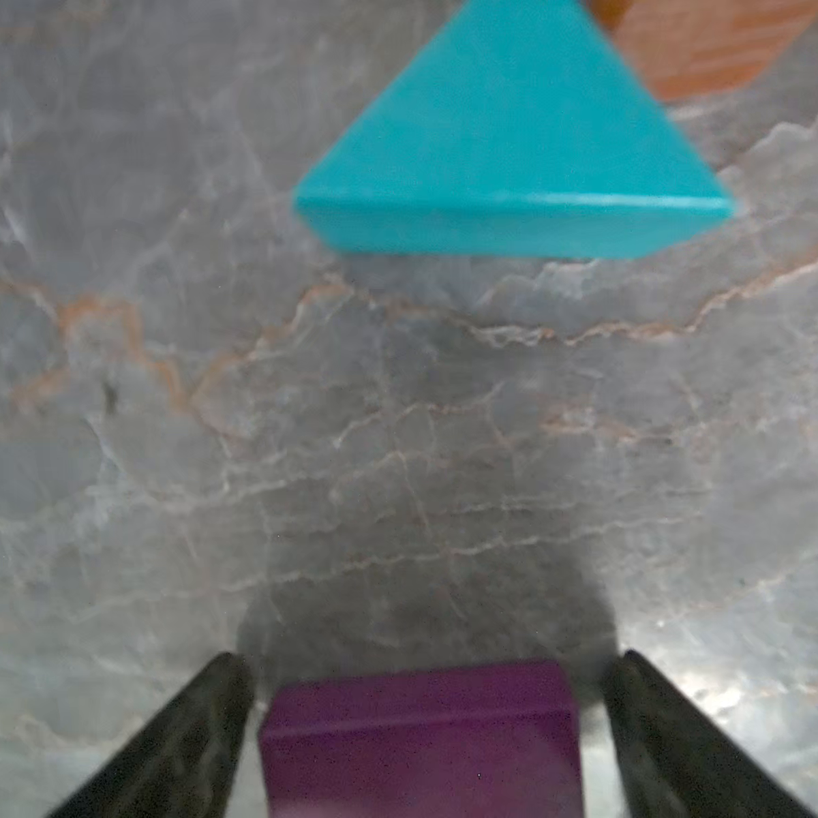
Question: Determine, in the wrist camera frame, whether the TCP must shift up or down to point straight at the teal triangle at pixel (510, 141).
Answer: up

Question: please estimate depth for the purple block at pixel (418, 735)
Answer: ~8.3 centimeters

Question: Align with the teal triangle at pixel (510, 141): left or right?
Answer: right

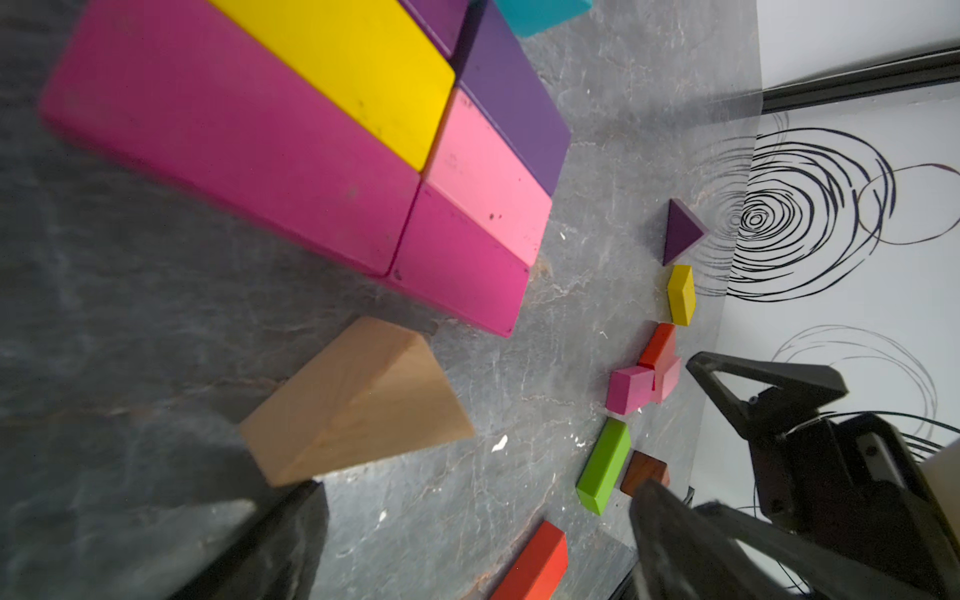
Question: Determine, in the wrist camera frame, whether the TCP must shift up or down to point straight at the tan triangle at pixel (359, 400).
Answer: up

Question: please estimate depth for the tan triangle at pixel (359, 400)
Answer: ~7.2 centimeters

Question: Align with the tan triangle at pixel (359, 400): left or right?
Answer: left

